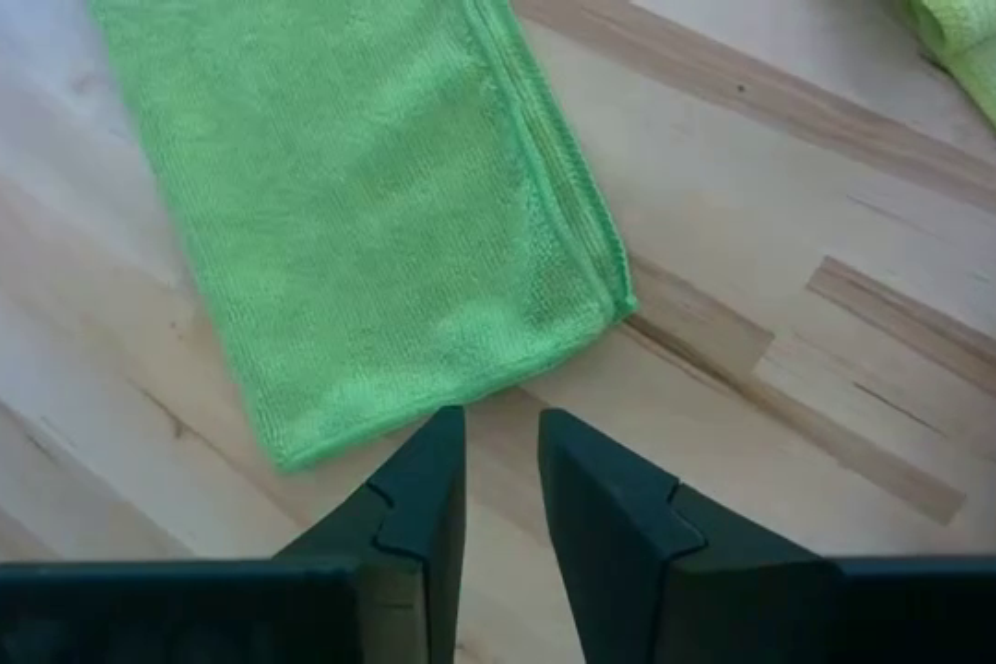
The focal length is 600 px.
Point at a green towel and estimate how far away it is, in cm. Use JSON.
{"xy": [403, 248], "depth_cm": 22.1}
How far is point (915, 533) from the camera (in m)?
0.18
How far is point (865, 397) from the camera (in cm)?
18.1
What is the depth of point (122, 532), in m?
0.26
